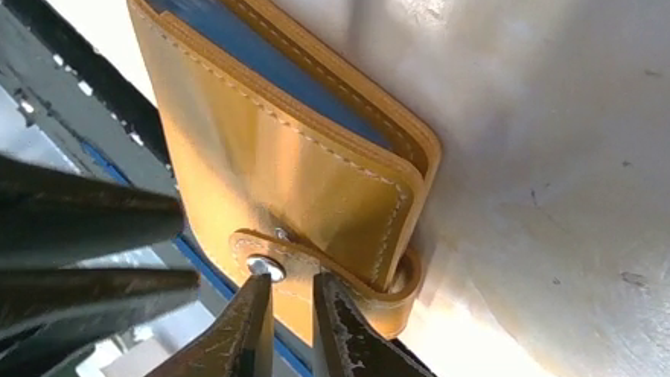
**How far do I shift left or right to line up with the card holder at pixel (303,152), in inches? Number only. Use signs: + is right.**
+0.1

